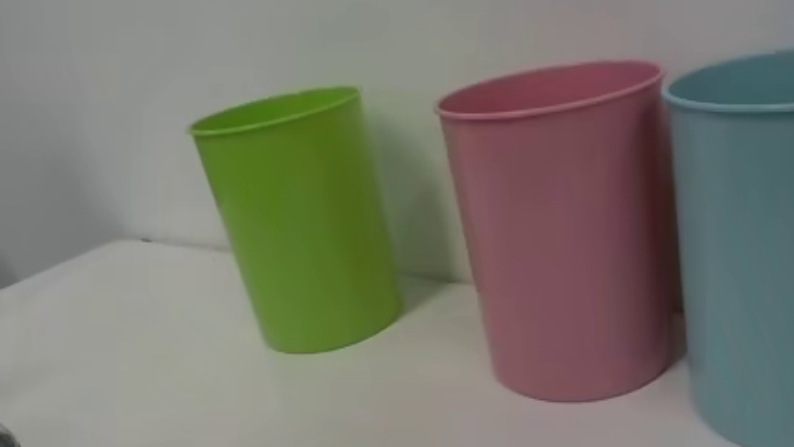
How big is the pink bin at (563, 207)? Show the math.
True span: about 26.4 cm
Opposite edges: (549, 69), (561, 399)
Span in pixels = sqrt((561 - 549)^2 + (399 - 69)^2) = 330 px
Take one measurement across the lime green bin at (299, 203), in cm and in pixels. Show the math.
True span: about 14.3 cm
Opposite edges: (229, 237), (380, 206)
Span in pixels = sqrt((380 - 229)^2 + (237 - 206)^2) = 154 px
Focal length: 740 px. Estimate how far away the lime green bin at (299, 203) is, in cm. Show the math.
Depth = focal length * true span / span in pixels = 740 * 14.3 / 154 = 68.7 cm
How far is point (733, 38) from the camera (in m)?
0.530
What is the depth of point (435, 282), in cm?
80.2
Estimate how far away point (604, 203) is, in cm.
48.0
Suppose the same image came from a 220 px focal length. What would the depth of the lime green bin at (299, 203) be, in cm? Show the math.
Depth = focal length * true span / span in pixels = 220 * 14.3 / 154 = 20.4 cm
